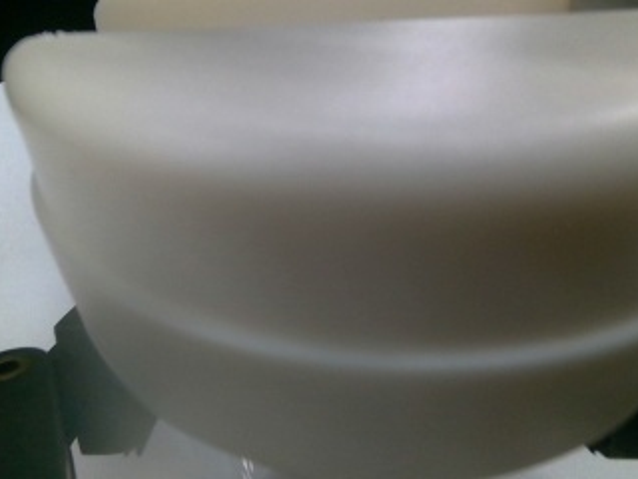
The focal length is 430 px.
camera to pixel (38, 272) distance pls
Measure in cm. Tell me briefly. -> About 18.3 cm.
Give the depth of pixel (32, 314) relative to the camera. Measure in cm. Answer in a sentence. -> I'd say 16.5 cm.
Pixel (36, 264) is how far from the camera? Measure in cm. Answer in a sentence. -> Its depth is about 18.8 cm.
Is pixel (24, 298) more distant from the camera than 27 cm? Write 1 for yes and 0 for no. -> 0
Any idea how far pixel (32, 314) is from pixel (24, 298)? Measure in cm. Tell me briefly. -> 1.2 cm or so.
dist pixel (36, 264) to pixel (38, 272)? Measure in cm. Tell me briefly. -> roughly 0.7 cm
